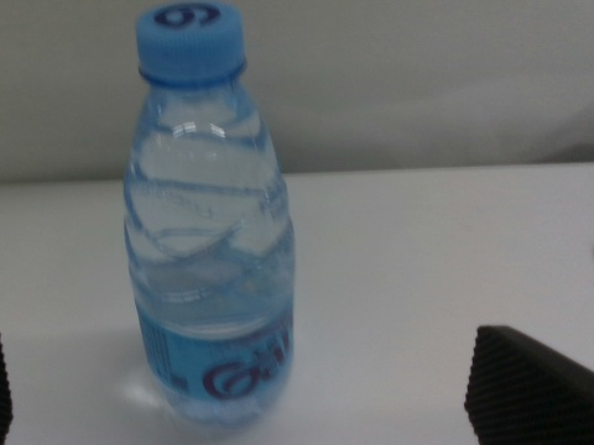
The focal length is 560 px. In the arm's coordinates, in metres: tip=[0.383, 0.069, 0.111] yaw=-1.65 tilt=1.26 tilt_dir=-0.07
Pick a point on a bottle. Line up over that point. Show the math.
Bottle: pixel (206, 314)
Going straight down, the gripper lands: below the image
Offset right in the image ~ -0.013 m
Offset up in the image ~ 0.063 m
Image right, in the arm's axes = (cos(yaw), sin(yaw)) = (cos(-1.65), sin(-1.65)) = (-0.079, -0.997)
Image up, in the arm's axes = (-sin(yaw), cos(yaw)) = (0.997, -0.079)
Move = offset right * image right + offset up * image up = -0.013 * (-0.079, -0.997) + 0.063 * (0.997, -0.079) = (0.064, 0.008) m
Target = tip + move = (0.383, 0.069) + (0.064, 0.008) = (0.447, 0.077) m
Distance to move = sqrt(0.064**2 + 0.008**2) = 0.064 m
Already lined up (within 0.02 m)? 0.064 >= 0.02, so no
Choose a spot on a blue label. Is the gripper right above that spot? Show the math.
Blue label: pixel (222, 370)
Going straight down, the gripper lands: below the image
Offset right in the image ~ -0.007 m
Offset up in the image ~ 0.061 m
Image right, in the arm's axes = (cos(yaw), sin(yaw)) = (cos(-1.65), sin(-1.65)) = (-0.079, -0.997)
Image up, in the arm's axes = (-sin(yaw), cos(yaw)) = (0.997, -0.079)
Move = offset right * image right + offset up * image up = -0.007 * (-0.079, -0.997) + 0.061 * (0.997, -0.079) = (0.061, 0.002) m
Target = tip + move = (0.383, 0.069) + (0.061, 0.002) = (0.444, 0.071) m
Distance to move = sqrt(0.061**2 + 0.002**2) = 0.061 m
Lined up (within 0.02 m)? 0.061 >= 0.02, so no
